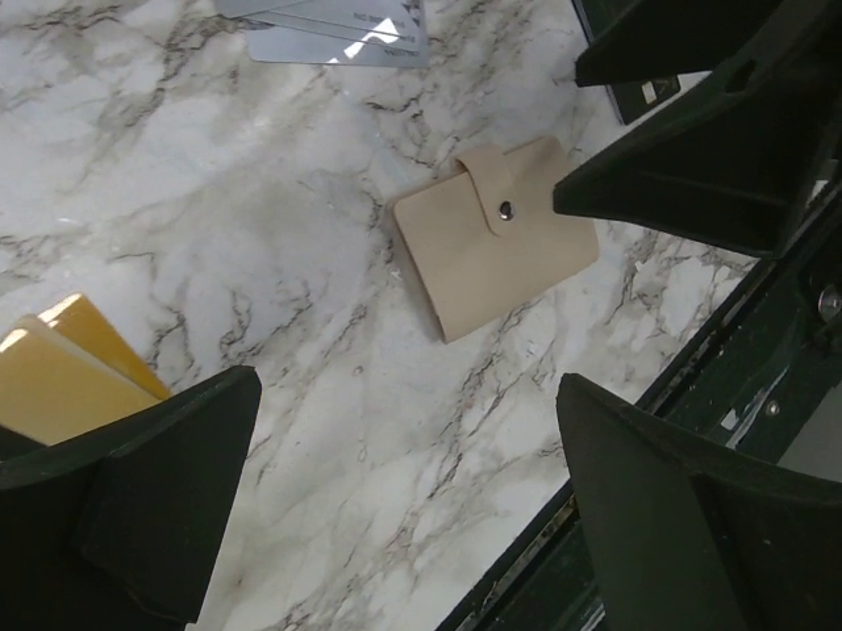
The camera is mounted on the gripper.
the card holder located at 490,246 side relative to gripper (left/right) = Right.
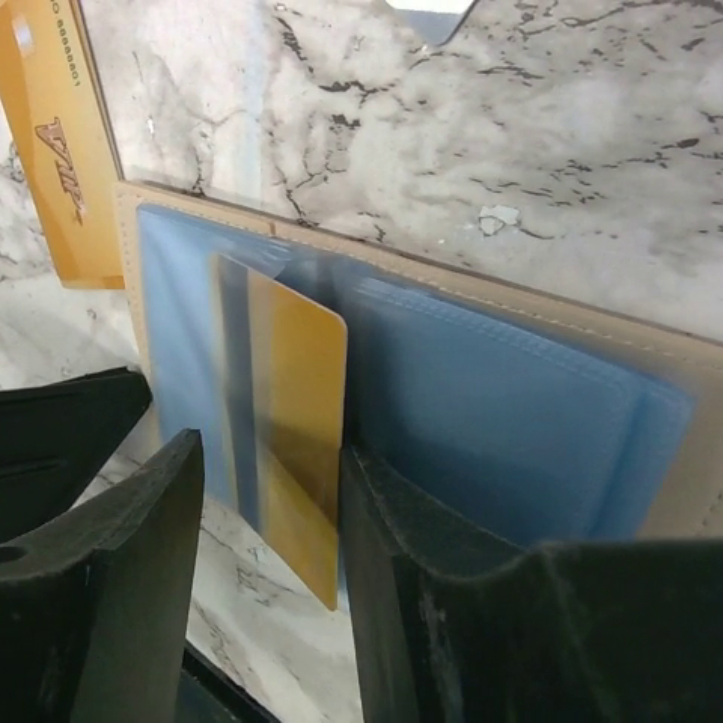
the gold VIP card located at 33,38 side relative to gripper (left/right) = Left.
